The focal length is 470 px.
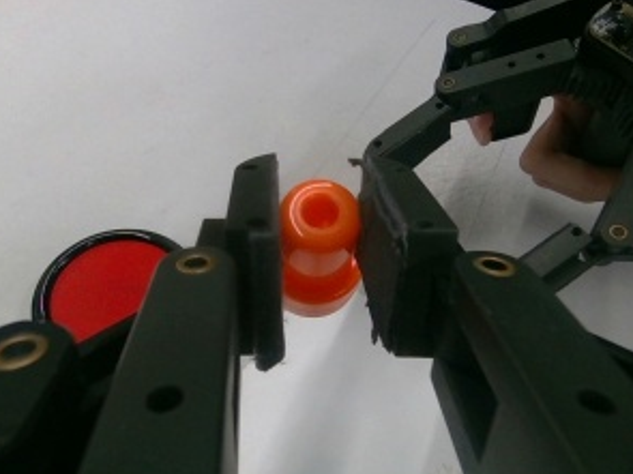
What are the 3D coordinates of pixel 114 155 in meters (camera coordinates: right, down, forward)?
(-0.112, -0.045, 0.251)

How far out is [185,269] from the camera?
0.255ft

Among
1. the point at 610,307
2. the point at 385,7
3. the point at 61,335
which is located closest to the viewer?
the point at 61,335

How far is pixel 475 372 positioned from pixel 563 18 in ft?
0.54

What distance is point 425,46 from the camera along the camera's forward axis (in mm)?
380

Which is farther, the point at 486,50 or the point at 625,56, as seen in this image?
the point at 486,50

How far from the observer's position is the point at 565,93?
18.6 centimetres

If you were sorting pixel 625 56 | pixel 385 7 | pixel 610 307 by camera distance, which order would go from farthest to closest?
pixel 385 7
pixel 610 307
pixel 625 56

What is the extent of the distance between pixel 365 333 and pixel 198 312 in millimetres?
157

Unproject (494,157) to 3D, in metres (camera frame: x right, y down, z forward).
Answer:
(0.115, -0.052, 0.311)

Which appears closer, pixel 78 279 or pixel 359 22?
pixel 78 279

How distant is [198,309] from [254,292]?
2.0cm

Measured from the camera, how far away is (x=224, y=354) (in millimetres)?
60

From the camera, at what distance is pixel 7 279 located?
19.6 cm

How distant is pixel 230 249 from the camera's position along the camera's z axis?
8.5cm

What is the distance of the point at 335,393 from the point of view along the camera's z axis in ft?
0.64

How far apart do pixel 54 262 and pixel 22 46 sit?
0.618 ft

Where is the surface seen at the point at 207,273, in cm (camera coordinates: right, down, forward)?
(-1.8, 0.6, 7.6)

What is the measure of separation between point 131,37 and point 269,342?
0.31 metres

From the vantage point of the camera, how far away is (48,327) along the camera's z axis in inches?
2.46

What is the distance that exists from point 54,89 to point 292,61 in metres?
0.16

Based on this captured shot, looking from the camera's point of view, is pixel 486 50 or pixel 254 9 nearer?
pixel 486 50

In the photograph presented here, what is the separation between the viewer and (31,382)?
2.09 inches
